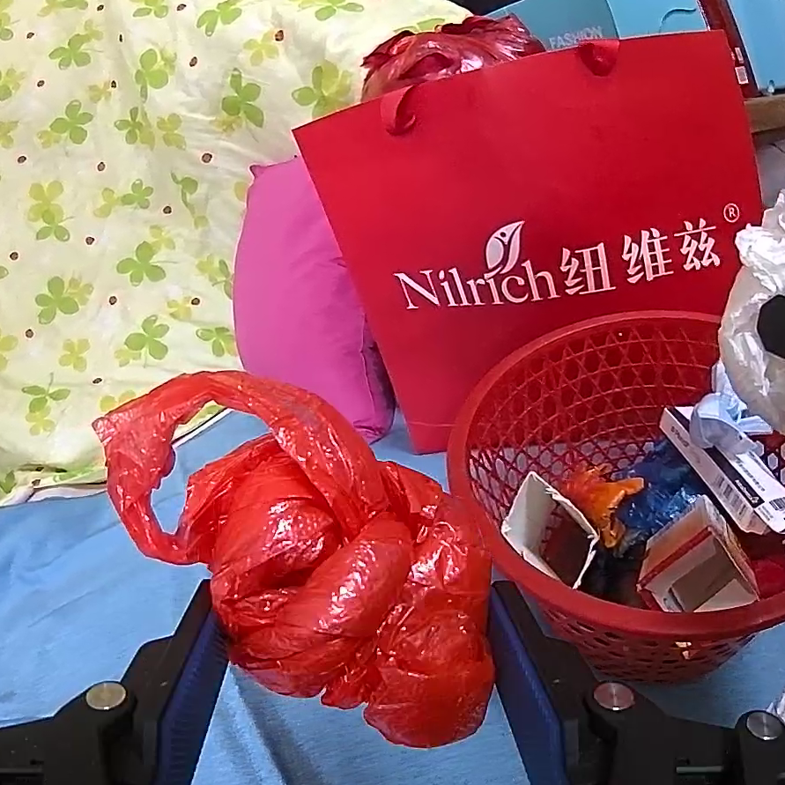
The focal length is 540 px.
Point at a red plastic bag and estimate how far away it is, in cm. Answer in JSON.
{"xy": [351, 578], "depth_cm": 9.7}
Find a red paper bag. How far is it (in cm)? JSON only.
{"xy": [508, 203], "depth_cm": 32.9}
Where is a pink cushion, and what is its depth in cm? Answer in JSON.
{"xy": [302, 331], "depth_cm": 62.2}
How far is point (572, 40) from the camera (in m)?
0.478
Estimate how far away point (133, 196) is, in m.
1.012
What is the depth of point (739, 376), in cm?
14.4
